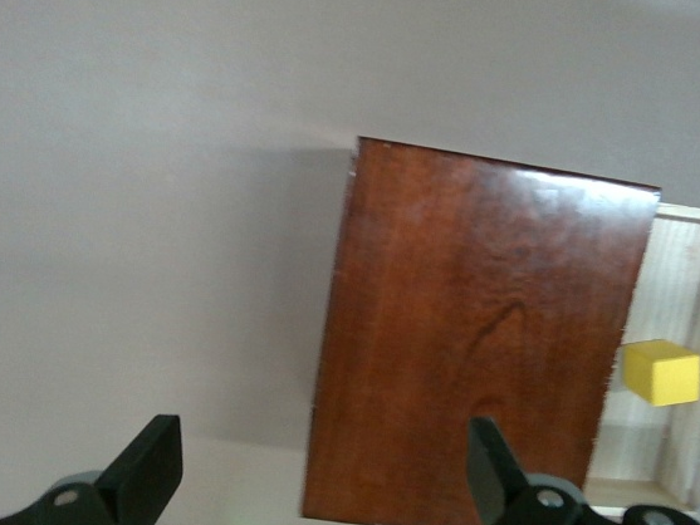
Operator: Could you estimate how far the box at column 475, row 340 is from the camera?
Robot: Approx. 0.419 m.
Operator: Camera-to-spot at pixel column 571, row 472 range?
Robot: Approx. 0.442 m.
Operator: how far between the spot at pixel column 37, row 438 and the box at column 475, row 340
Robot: Approx. 0.605 m.
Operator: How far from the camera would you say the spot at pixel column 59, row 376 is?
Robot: Approx. 0.642 m.
